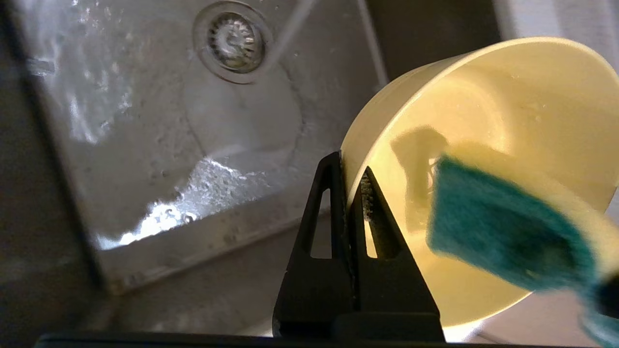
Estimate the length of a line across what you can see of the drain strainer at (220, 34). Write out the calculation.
Physical size ~ 9.9 cm
Edges: (195, 23), (264, 55)
Size in pixels = sqrt((264 - 195)**2 + (55 - 23)**2) = 76 px
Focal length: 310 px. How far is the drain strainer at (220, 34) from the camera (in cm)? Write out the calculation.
Depth = focal length * physical size / size in pixels = 310 * 9.9 / 76 = 40.4 cm
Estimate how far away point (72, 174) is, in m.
0.34
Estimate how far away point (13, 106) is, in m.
0.29
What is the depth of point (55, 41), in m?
0.34
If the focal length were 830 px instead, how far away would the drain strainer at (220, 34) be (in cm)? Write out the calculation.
Depth = focal length * physical size / size in pixels = 830 * 9.9 / 76 = 108.1 cm
